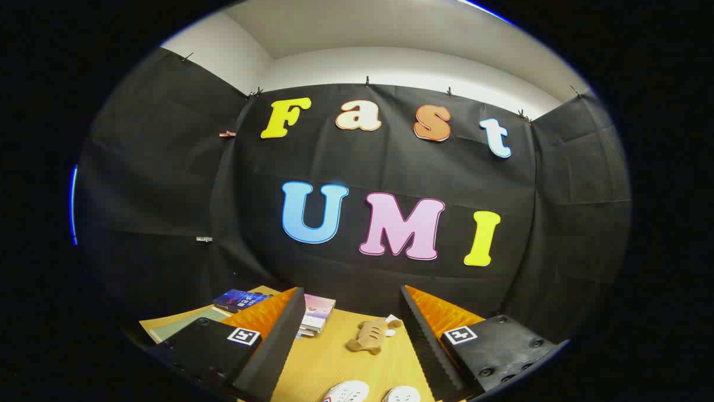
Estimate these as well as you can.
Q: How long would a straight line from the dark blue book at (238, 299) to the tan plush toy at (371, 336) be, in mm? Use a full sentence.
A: The direct distance between the dark blue book at (238, 299) and the tan plush toy at (371, 336) works out to 549 mm.
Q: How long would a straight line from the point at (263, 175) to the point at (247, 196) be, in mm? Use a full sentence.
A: The direct distance between the point at (263, 175) and the point at (247, 196) works out to 177 mm.
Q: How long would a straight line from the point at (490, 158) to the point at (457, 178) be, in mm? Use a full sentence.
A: The direct distance between the point at (490, 158) and the point at (457, 178) works out to 241 mm.
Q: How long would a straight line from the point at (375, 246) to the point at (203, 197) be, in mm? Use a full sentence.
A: The direct distance between the point at (375, 246) and the point at (203, 197) works out to 1069 mm.
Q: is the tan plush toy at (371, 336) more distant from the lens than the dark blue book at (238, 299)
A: no
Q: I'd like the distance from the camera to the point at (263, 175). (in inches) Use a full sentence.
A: The estimated depth of the point at (263, 175) from the camera is 39.9 in.
